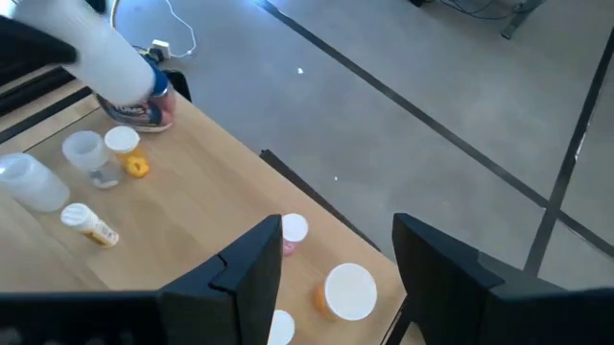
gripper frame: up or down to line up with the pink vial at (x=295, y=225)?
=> down
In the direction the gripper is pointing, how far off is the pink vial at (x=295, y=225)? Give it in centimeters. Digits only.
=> 14.7
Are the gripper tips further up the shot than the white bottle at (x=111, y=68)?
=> no
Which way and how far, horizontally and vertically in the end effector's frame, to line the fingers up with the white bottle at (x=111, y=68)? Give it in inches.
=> 6.8 left, 1.9 up
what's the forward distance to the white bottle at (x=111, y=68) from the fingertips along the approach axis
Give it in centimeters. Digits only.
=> 16.7
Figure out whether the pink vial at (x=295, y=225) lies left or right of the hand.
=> left
